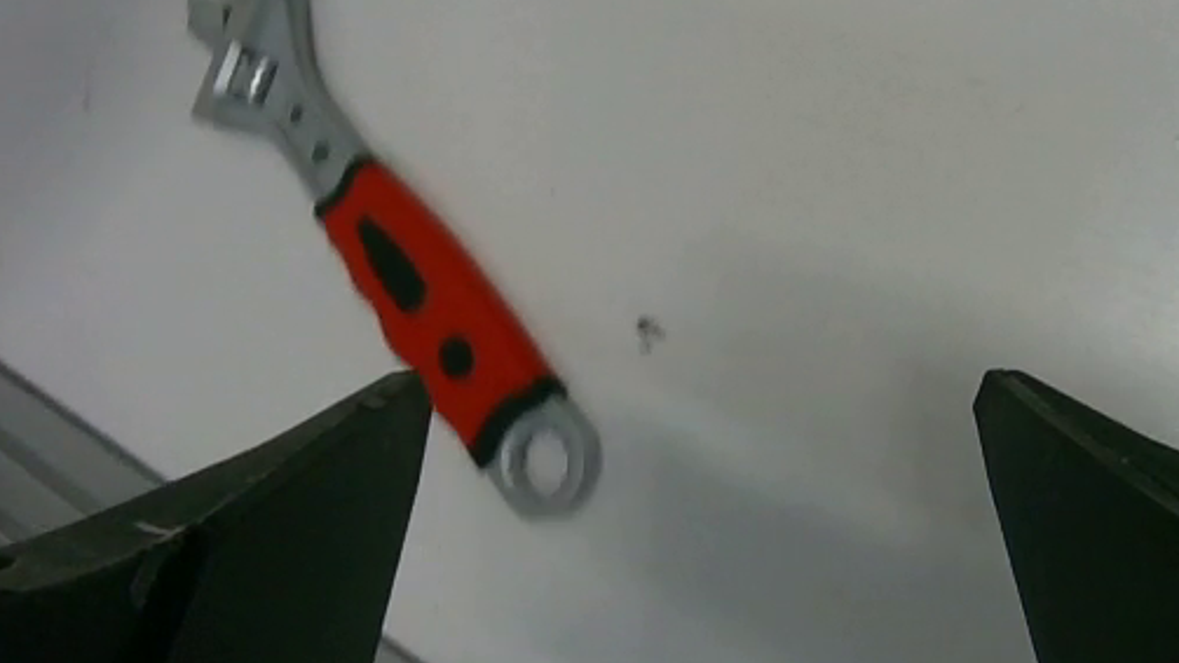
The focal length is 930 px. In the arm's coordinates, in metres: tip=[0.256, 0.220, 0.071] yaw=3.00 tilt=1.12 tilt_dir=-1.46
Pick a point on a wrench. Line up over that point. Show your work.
Wrench: pixel (385, 256)
Spot straight below the gripper: (867, 411)
Offset right in the image ≈ -0.142 m
Offset up in the image ≈ 0.049 m
Image right, in the arm's axes = (cos(yaw), sin(yaw)) = (cos(3.00), sin(3.00)) = (-0.990, 0.141)
Image up, in the arm's axes = (-sin(yaw), cos(yaw)) = (-0.141, -0.990)
Move = offset right × image right + offset up × image up = -0.142 × (-0.990, 0.141) + 0.049 × (-0.141, -0.990) = (0.134, -0.069) m
Goal = tip + move = (0.256, 0.220) + (0.134, -0.069) = (0.390, 0.151) m
Length of the move = √(0.134² + (-0.069)²) = 0.151 m
Lined up before moving (within 0.02 m)? 0.151 ≥ 0.02, so no
